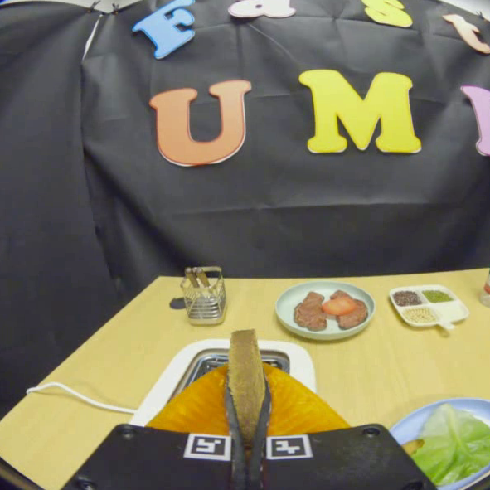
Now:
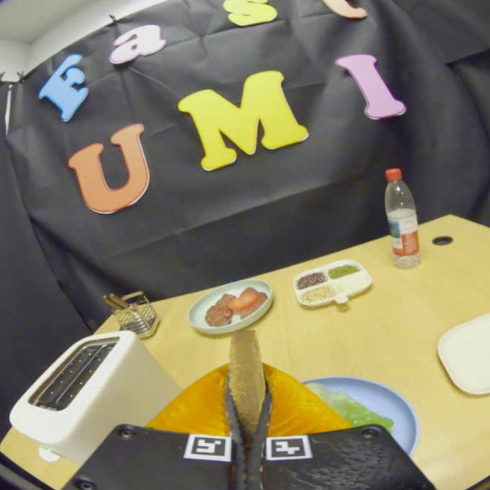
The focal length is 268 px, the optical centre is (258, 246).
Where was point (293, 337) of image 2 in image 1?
[400, 354]
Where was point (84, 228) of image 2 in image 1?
[148, 175]
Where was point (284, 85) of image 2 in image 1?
[410, 93]
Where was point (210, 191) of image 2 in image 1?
[307, 174]
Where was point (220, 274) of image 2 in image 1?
[292, 264]
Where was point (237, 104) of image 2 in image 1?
[362, 95]
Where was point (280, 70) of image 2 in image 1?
[410, 77]
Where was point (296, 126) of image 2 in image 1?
[412, 136]
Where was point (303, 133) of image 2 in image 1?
[417, 146]
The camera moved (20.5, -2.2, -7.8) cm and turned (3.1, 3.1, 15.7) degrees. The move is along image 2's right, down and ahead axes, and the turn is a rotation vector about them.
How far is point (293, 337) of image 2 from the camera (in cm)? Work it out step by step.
Same point in image 1: (400, 354)
Lens distortion: too large to triangulate
Depth by eye ≈ 43.6 cm
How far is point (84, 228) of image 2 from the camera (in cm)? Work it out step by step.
Same point in image 1: (148, 175)
Lens distortion: too large to triangulate
Depth by eye ≈ 86.7 cm
